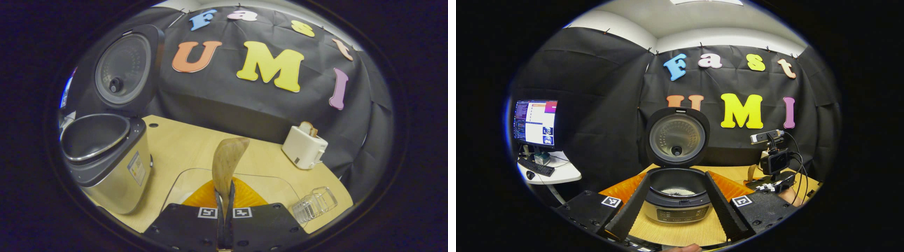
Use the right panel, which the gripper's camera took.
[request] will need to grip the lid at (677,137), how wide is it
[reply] I'd say 22.3 cm.
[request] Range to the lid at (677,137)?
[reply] Its depth is about 40.6 cm.
